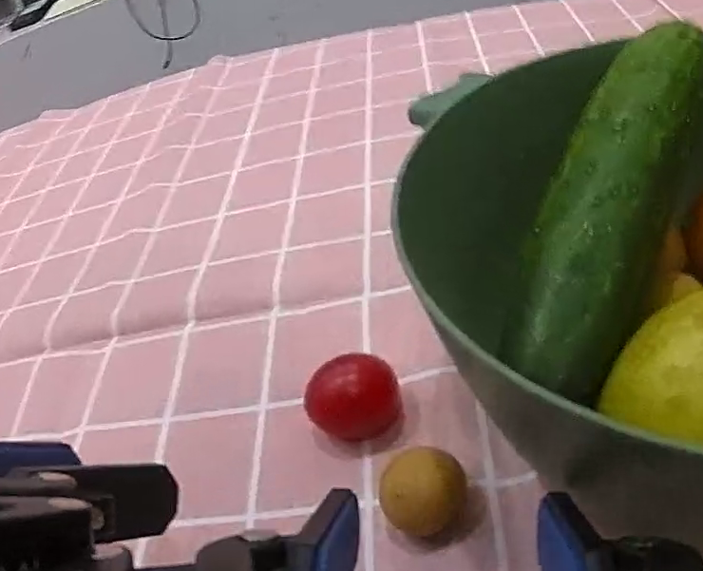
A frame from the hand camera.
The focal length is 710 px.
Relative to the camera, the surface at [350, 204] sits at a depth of 343 millimetres.
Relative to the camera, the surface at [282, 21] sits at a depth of 1618 millimetres.
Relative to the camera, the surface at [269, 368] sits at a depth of 267 millimetres.
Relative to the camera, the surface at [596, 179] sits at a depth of 189 millimetres.
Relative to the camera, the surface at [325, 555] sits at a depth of 107 millimetres.
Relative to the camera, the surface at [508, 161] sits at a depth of 230 millimetres.
